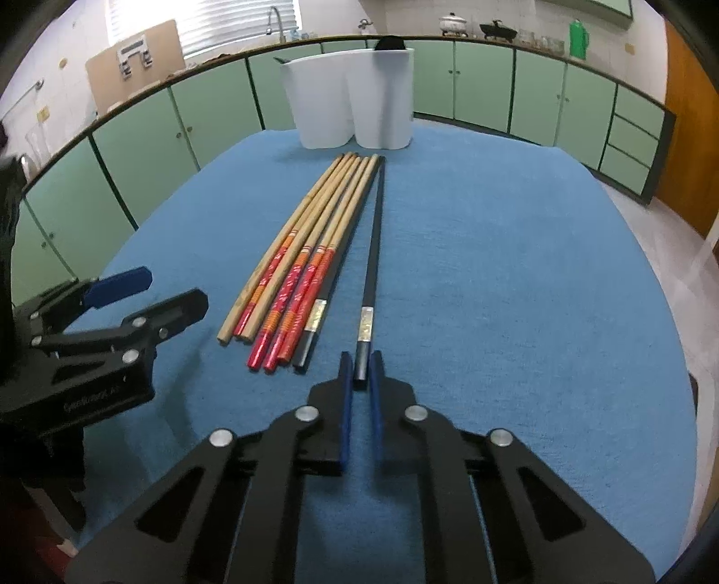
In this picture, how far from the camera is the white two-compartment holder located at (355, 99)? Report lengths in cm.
approx. 25 cm

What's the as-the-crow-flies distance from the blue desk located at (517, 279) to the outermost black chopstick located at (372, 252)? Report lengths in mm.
approx. 94 mm

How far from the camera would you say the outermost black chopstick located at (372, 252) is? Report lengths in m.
approx. 0.17 m

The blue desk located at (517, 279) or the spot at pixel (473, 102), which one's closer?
the blue desk located at (517, 279)

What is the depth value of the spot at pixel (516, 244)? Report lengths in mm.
approx. 172 mm

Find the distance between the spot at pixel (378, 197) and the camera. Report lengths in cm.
approx. 21 cm

